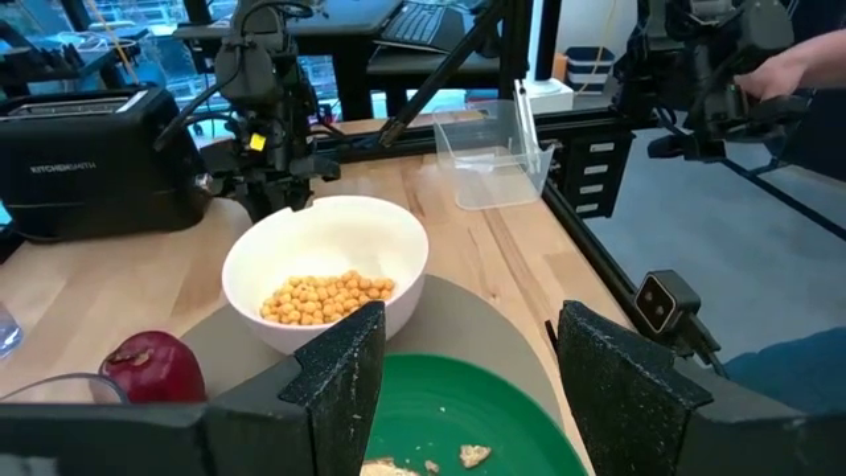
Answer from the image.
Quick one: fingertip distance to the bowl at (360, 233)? ~36 cm
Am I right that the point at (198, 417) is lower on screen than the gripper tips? yes
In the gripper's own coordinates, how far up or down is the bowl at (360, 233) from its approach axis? 9 cm down
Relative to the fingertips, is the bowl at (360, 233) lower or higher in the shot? higher
